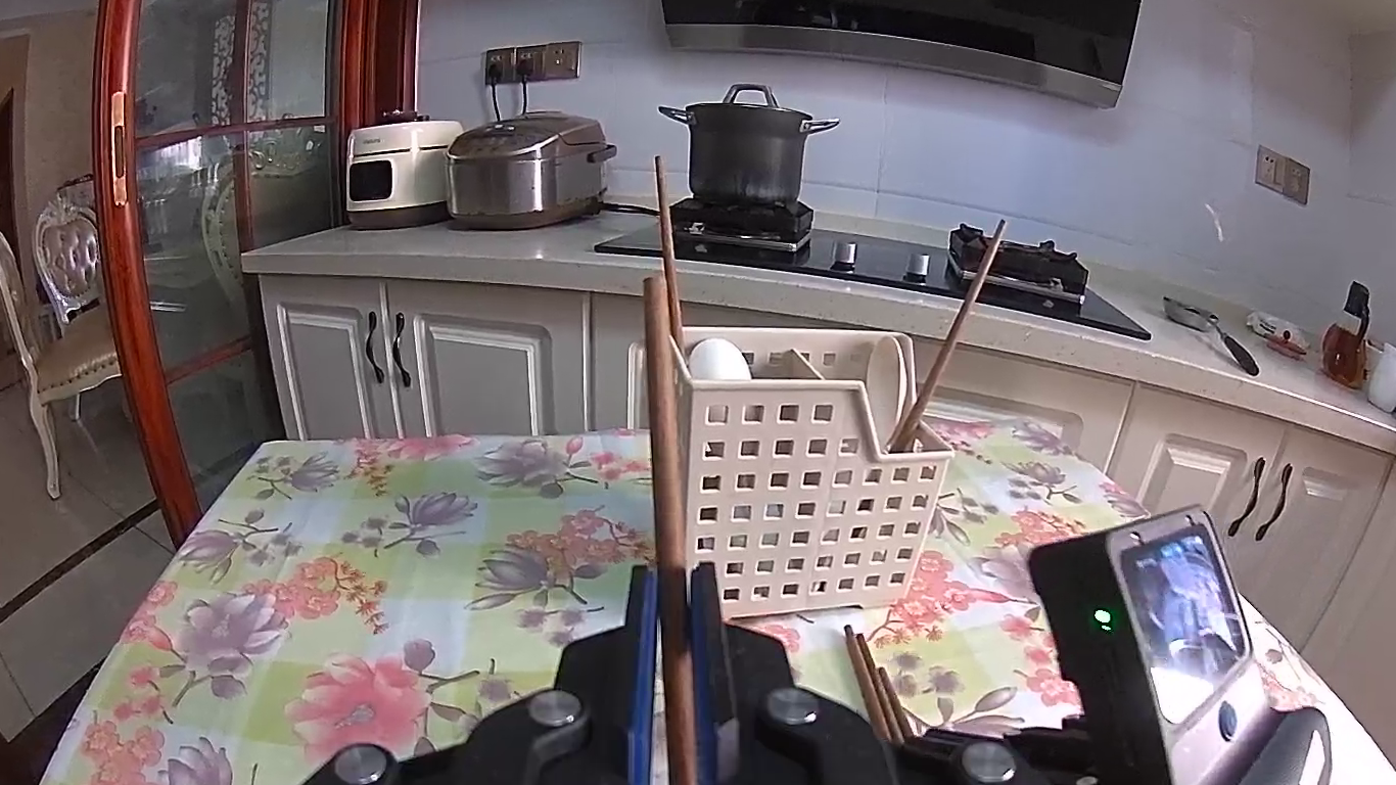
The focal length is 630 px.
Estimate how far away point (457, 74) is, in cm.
133.4
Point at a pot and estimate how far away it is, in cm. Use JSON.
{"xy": [750, 148], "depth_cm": 89.4}
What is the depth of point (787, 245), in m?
0.92
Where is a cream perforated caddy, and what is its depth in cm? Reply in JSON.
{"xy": [810, 496], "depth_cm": 31.0}
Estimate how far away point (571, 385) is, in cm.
91.3
